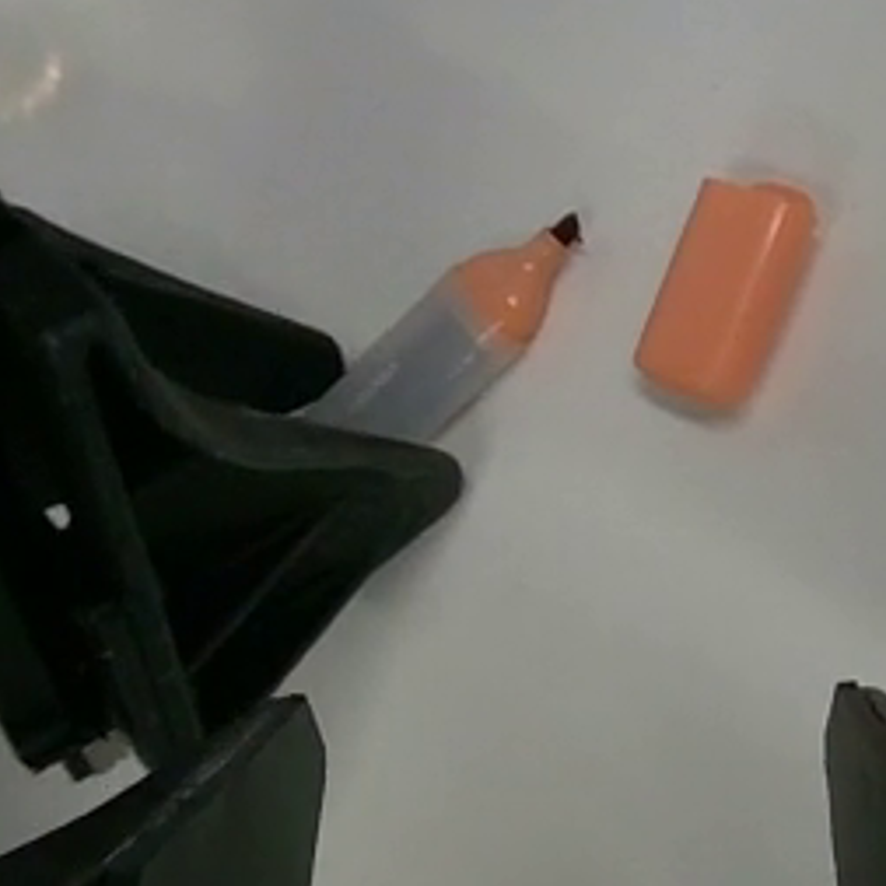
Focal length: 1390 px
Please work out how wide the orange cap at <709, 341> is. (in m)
0.024 meters
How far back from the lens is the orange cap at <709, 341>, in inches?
10.0 inches
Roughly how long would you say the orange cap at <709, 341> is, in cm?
4.2 centimeters
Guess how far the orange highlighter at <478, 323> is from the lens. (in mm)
291 millimeters
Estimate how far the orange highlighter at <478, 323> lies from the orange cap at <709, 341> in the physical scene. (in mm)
60 millimeters
